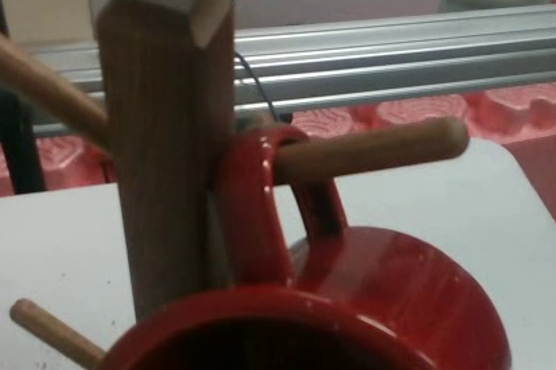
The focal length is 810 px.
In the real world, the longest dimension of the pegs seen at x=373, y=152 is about 0.045 m.
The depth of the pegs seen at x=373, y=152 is 0.176 m.
